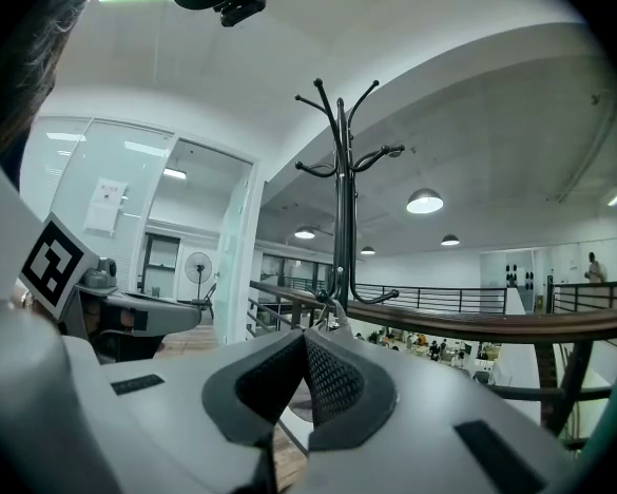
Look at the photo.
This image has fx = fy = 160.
Question: Estimate how far from the lens the point at (293, 171) is. Tell me briefly.
Answer: Depth: 5.1 feet.

Question: Is the coat rack near (343, 193) less than 0.7 feet away from where the picture was taken? (Y/N)
Not visible? Then just say "unknown".
Answer: N.

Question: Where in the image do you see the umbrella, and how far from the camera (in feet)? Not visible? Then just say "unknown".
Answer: unknown

Question: How do the point at (287, 135) and the point at (406, 196) compare, which is closer to the camera? Tell me briefly.
Answer: The point at (287, 135) sits closer.

Question: Where in the image can you see a fan? Not visible? Then just say "unknown".
Answer: (199, 266)

